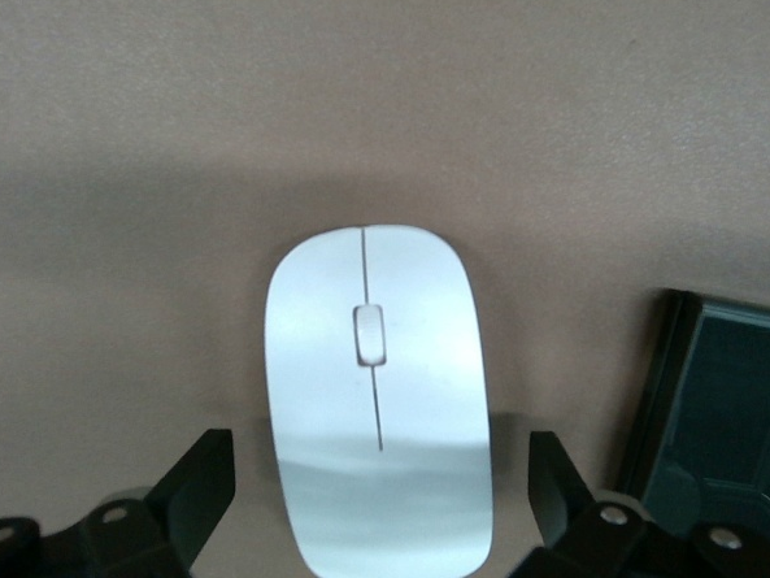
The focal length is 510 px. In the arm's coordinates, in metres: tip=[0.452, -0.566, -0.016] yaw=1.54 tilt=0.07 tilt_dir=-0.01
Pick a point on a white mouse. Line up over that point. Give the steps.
White mouse: at (378, 383)
Where the gripper would land: (381, 462)
Offset right in the image ≈ 0.002 m
Offset up in the image ≈ 0.040 m
Image right, in the arm's axes = (cos(yaw), sin(yaw)) = (cos(1.54), sin(1.54)) = (0.031, 1.000)
Image up, in the arm's axes = (-sin(yaw), cos(yaw)) = (-1.000, 0.031)
Move = offset right × image right + offset up × image up = 0.002 × (0.031, 1.000) + 0.040 × (-1.000, 0.031) = (-0.040, 0.003) m
Goal = tip + move = (0.452, -0.566) + (-0.040, 0.003) = (0.412, -0.563) m
Distance to move = √((-0.040)² + 0.003²) = 0.040 m
Lined up before moving (within 0.02 m)? 0.040 ≥ 0.02, so no
